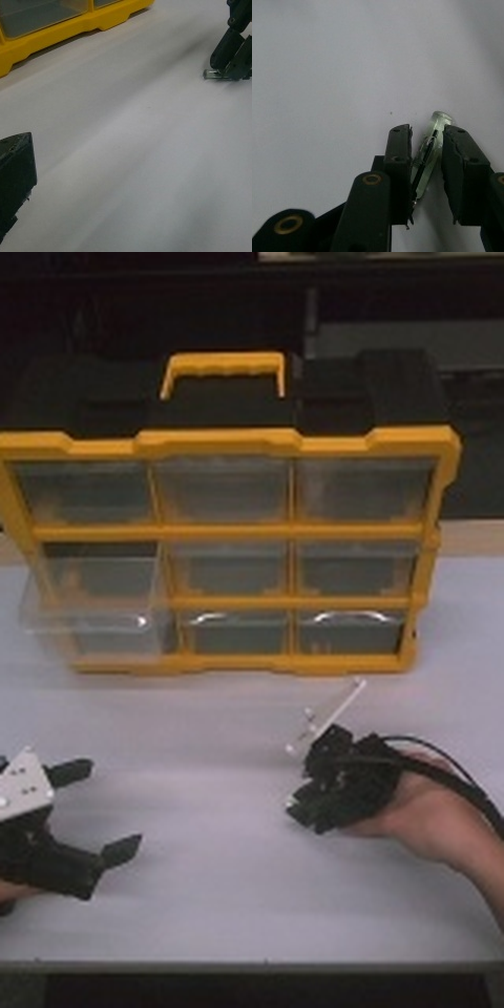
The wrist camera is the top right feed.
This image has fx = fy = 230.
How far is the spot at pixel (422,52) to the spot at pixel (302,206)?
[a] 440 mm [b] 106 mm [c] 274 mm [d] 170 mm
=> b
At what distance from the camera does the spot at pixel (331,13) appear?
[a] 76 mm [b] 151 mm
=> b
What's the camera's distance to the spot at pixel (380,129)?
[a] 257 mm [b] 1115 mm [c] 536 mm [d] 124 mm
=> d
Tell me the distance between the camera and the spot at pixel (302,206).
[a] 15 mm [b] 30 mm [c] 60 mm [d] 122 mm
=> d
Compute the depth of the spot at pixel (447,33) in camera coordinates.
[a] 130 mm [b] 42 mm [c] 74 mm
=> a
